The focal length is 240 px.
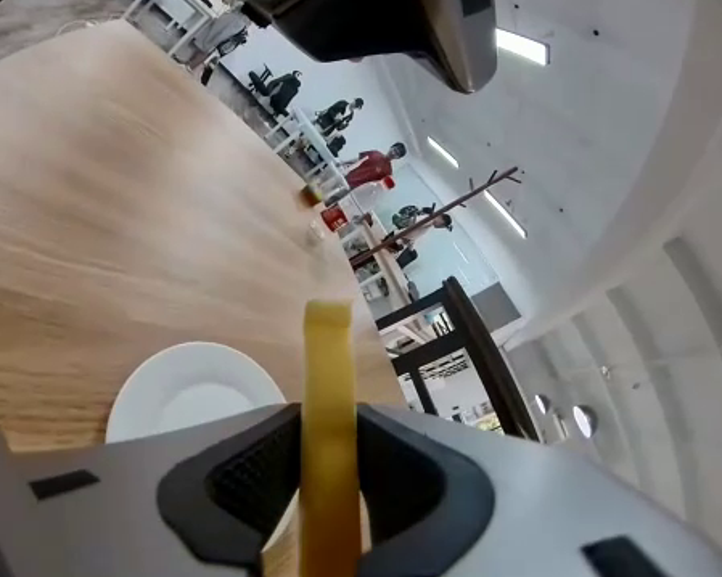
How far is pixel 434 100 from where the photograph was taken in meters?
5.31

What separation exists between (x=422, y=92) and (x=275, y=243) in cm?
692.8

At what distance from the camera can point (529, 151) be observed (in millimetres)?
3613

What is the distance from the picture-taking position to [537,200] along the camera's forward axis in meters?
4.23

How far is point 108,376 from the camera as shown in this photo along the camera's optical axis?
0.10 meters

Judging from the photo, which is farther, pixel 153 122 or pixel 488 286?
pixel 488 286

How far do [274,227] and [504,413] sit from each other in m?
0.74

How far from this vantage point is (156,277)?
159 mm

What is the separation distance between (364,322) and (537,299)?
5512 mm

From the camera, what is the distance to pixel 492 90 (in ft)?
10.90

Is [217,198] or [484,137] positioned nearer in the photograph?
[217,198]

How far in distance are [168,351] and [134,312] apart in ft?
0.13

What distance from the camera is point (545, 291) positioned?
4.63m

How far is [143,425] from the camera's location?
0.333 ft

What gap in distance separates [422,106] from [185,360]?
7227 millimetres

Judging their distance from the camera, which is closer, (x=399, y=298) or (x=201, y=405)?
(x=201, y=405)

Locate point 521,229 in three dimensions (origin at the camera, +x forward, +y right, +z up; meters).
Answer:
(4.114, 2.982, 1.076)

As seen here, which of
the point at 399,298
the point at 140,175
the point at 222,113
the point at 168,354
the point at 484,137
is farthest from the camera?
the point at 484,137

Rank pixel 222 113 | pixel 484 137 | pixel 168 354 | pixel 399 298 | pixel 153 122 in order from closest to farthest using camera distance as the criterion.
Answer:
pixel 168 354
pixel 153 122
pixel 222 113
pixel 399 298
pixel 484 137

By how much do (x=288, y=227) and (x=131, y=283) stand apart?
36.2 centimetres

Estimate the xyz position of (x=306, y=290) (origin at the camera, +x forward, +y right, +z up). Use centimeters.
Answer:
(40.9, -9.3, -0.3)

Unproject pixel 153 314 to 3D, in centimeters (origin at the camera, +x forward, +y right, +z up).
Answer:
(14.4, -15.5, -2.0)

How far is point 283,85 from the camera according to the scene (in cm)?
355.6
